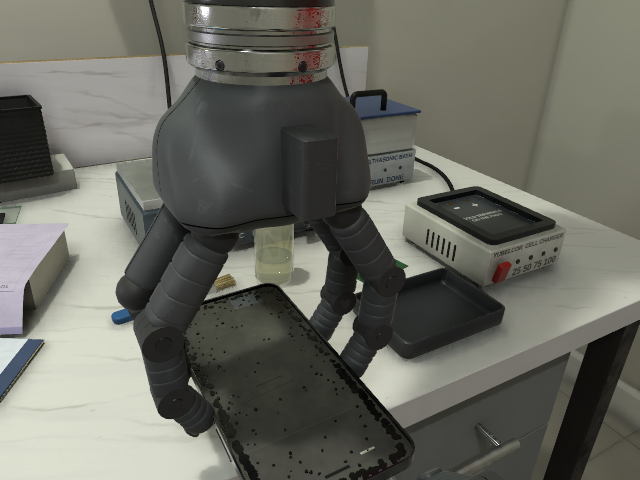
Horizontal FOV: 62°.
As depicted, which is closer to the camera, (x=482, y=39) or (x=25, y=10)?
(x=25, y=10)

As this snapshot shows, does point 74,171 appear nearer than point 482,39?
Yes

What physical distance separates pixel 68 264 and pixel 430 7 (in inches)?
35.56

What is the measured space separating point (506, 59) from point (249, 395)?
122.3 centimetres

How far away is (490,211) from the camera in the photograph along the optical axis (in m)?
0.564

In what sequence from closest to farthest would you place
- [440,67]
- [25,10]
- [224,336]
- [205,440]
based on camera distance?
1. [224,336]
2. [205,440]
3. [25,10]
4. [440,67]

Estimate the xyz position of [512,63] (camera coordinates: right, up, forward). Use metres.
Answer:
(0.467, 0.429, 1.283)

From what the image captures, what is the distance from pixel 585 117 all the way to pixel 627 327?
2.844ft

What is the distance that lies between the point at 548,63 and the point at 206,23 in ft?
4.490

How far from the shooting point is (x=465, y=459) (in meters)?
0.611

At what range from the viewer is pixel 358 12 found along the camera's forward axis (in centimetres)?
101.8

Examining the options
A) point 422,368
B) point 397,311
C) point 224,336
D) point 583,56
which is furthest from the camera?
point 583,56

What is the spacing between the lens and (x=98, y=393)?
1.203 feet

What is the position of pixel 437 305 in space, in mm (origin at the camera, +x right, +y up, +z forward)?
(106, -59, 475)

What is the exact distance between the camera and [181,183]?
0.656 feet

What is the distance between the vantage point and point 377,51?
1.075 meters

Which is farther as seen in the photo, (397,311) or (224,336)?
(397,311)

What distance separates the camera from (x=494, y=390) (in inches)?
22.75

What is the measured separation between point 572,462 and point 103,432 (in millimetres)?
635

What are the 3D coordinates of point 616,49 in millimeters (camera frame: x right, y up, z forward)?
(683, 439, 1216)

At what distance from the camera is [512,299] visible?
494mm

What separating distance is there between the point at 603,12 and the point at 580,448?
3.313 feet

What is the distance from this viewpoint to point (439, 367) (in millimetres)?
404
